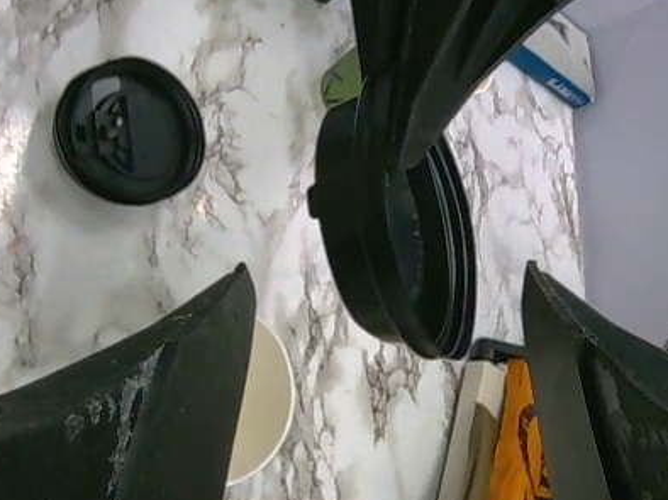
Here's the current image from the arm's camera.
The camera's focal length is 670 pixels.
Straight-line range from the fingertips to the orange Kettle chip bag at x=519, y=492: forty-three centimetres.
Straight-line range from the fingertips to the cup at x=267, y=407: twenty-four centimetres.
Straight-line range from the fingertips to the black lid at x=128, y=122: thirty-three centimetres.
